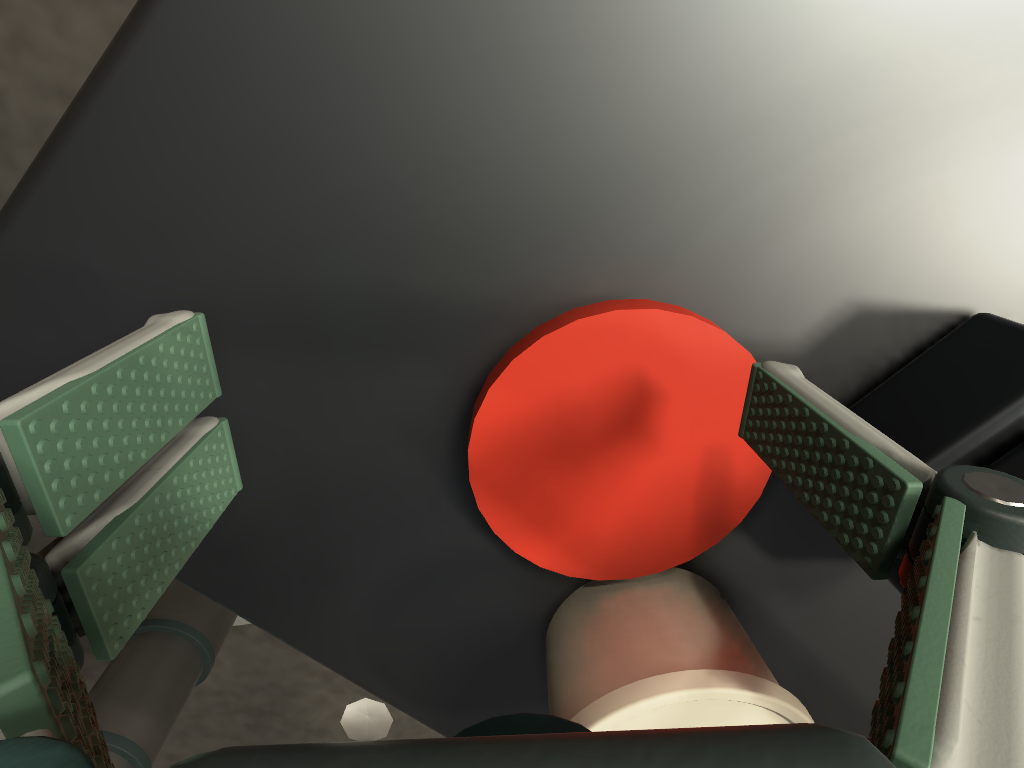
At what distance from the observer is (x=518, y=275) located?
211mm

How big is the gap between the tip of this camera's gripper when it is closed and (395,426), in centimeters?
7.3

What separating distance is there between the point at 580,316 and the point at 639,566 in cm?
12.3

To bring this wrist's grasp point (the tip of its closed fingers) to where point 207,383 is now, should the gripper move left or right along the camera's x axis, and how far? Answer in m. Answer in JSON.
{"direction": "left", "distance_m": 0.082}

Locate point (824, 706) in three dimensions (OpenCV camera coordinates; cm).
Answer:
(18.2, 18.8, 32.1)

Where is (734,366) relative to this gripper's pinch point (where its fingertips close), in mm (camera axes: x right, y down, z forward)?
(93, -13, 40)

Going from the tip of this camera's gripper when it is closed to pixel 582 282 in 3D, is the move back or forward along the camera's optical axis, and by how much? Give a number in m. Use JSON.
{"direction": "forward", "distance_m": 0.037}

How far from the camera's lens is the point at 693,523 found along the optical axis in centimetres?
24.5

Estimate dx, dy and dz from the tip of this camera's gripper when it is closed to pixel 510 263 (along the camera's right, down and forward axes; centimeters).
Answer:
(0.6, -5.1, 3.3)

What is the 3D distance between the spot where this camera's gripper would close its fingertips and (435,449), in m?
0.073

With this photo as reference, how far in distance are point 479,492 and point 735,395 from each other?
4.39 inches

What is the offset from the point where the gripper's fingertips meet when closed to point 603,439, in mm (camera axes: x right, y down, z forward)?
(44, 17, 50)

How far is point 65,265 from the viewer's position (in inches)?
7.90

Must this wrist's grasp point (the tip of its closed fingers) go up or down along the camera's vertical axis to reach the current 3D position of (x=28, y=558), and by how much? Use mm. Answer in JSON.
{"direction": "down", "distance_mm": 24}

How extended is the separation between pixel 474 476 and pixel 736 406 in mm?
110

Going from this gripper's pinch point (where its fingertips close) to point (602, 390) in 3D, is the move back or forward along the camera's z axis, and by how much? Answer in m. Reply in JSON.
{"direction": "forward", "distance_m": 0.041}

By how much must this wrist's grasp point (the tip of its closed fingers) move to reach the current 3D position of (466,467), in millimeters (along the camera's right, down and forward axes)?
(-13, 31, 68)

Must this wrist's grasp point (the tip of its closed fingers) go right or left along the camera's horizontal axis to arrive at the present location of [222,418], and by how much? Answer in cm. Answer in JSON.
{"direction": "left", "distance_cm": 8.4}

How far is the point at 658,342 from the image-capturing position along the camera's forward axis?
0.209m

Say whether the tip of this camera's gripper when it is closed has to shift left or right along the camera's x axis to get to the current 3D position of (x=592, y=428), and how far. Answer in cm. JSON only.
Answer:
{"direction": "right", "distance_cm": 3.9}
